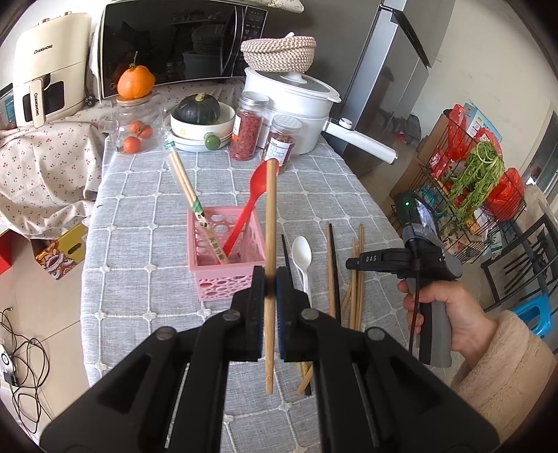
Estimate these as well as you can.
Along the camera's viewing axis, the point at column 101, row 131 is 0.378m out.
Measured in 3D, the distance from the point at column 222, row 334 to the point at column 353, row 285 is 0.297m.
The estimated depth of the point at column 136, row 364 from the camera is 0.044m.
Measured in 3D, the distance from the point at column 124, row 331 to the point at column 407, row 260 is 0.340m.
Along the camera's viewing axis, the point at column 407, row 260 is 0.194m out.
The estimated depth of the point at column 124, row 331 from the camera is 0.192m.
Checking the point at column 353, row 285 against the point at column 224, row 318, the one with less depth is the point at column 224, row 318.
